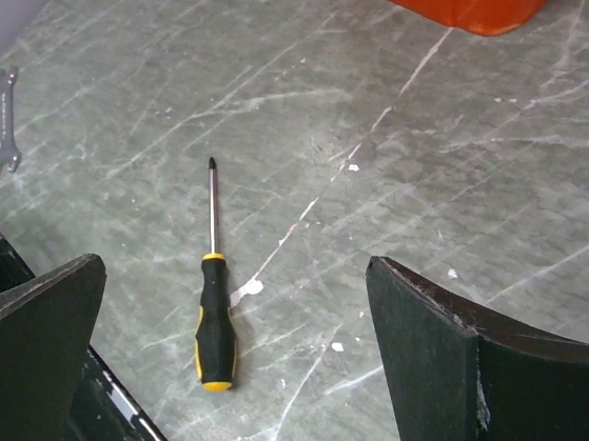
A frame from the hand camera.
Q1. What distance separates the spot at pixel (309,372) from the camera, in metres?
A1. 0.329 m.

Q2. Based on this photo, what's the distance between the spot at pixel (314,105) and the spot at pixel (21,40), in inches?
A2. 17.5 in.

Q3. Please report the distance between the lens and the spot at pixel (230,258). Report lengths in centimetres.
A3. 37.7 cm.

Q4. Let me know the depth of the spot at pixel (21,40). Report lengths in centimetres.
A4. 57.8 cm.

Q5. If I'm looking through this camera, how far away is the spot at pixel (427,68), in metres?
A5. 0.395 m.

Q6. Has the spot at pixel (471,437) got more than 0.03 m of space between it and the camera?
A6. Yep.

